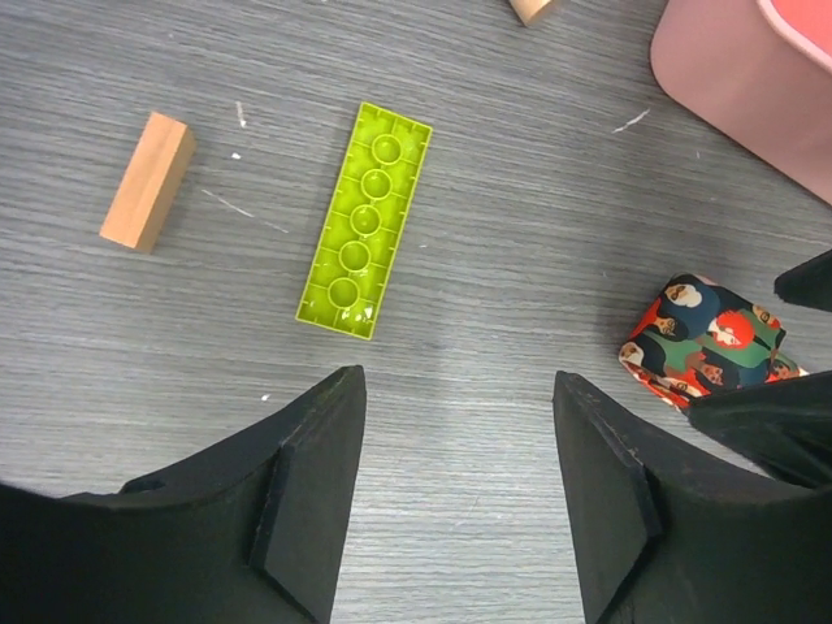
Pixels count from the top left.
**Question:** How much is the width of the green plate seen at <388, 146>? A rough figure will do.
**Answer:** 3 centimetres

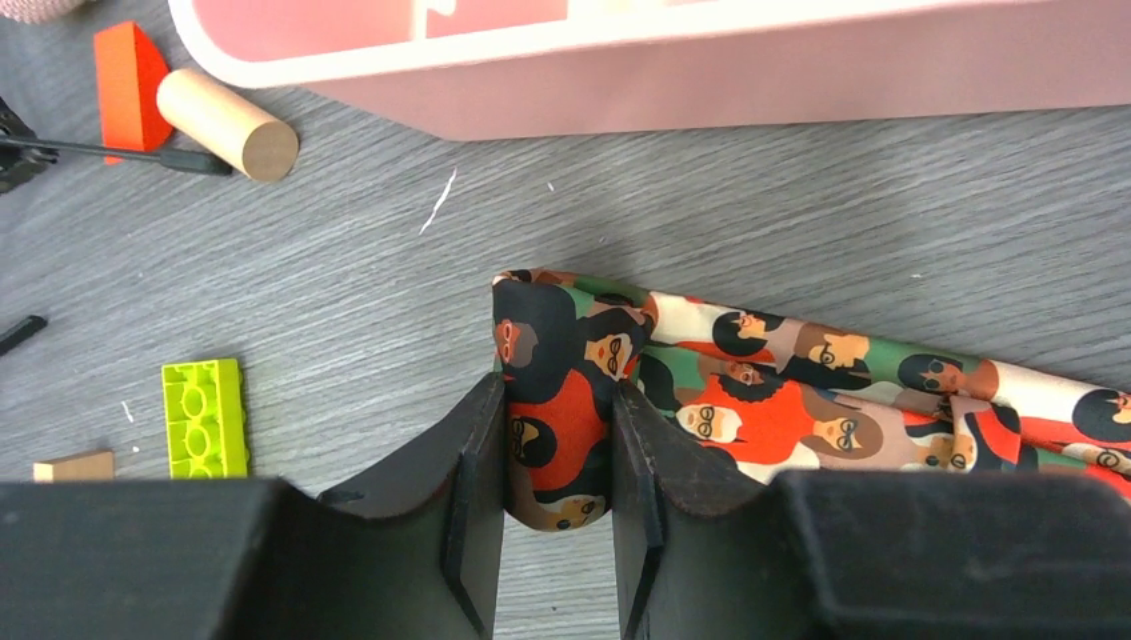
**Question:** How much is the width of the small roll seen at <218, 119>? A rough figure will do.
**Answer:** 2 centimetres

